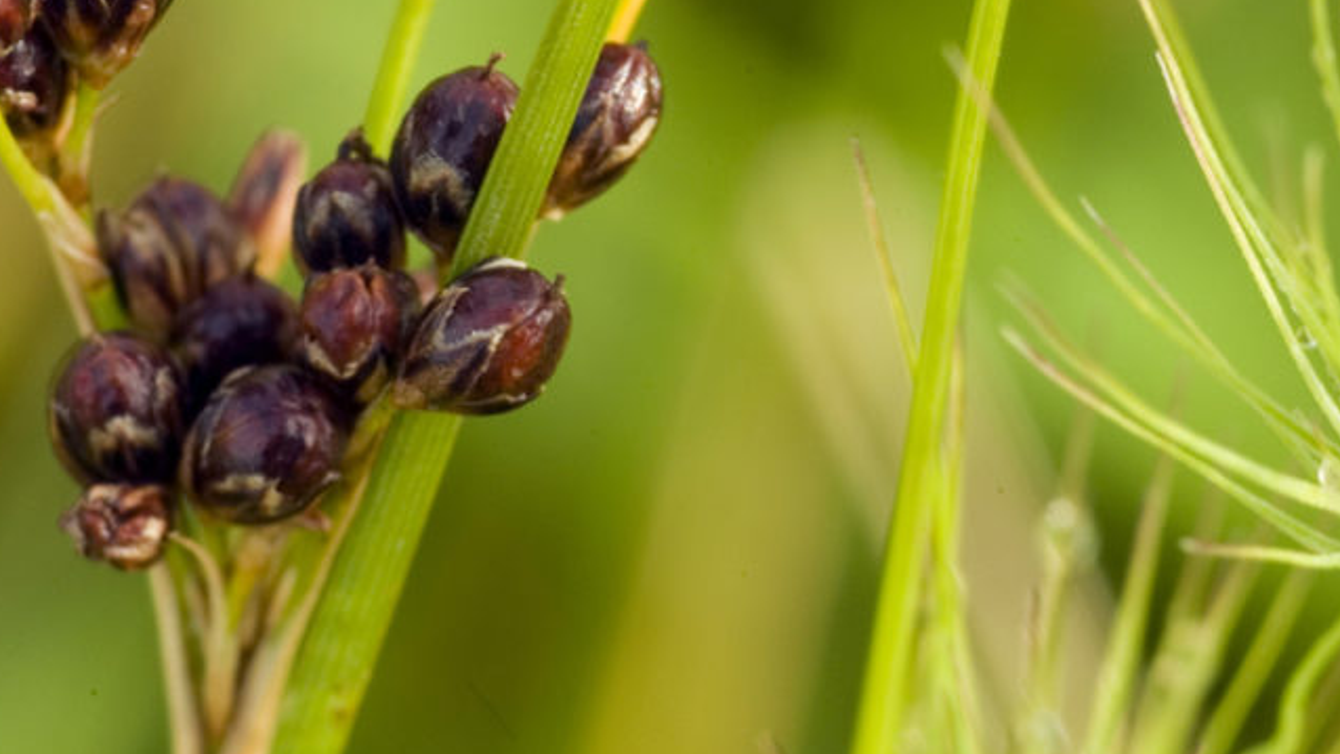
sensor-to-green stem @ column 406, row 40 distance:
53 millimetres.
depth to the spot at pixel column 387, row 467:
51 millimetres.
the cluster of seed capsules @ column 332, row 343 depth value:
50 millimetres.
Distance (the green stem @ column 406, row 40, the thin grass stalk @ column 551, row 99):
5 millimetres.
the thin grass stalk @ column 551, row 99 z-depth:
48 millimetres.
depth of the spot at pixel column 366, row 545:
50 millimetres.
lens-to-spot at pixel column 517, row 326 distance:
49 millimetres.
